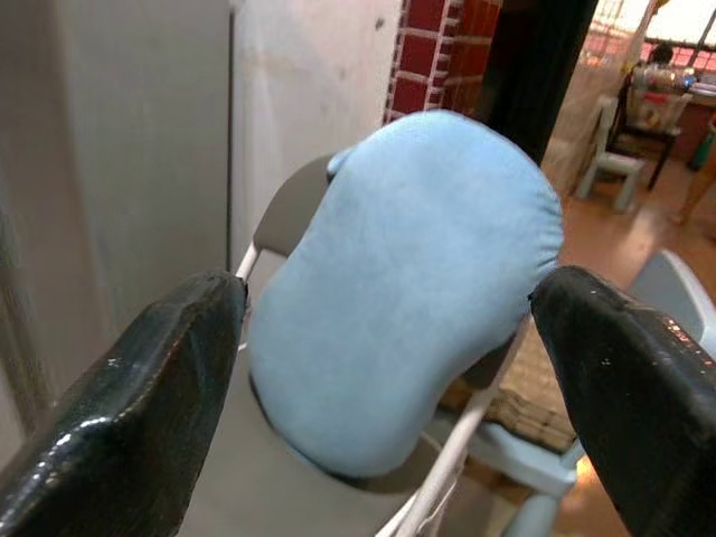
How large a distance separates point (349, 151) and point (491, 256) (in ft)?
0.826

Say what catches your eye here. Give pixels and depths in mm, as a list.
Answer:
- light blue cushion (408, 280): 492 mm

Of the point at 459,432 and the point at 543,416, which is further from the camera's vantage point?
the point at 543,416

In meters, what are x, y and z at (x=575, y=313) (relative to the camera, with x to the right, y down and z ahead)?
(0.041, 0.010, 0.086)

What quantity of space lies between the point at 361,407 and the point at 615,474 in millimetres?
448

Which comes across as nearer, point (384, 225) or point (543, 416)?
point (384, 225)

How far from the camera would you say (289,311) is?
0.580m

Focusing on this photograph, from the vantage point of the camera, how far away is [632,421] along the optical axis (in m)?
0.069

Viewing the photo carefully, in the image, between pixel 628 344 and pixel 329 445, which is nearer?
pixel 628 344

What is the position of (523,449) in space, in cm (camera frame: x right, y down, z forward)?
(30.8, 34.7, 84.3)

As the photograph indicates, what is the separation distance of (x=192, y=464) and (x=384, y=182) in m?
0.482

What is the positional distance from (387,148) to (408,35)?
0.538 feet

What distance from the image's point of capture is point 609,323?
0.076 meters

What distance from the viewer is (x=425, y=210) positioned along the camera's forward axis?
1.647ft

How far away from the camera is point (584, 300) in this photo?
0.277 feet

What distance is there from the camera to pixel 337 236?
555 millimetres

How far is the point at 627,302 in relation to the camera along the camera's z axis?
7.7 centimetres

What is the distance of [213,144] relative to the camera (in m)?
0.862
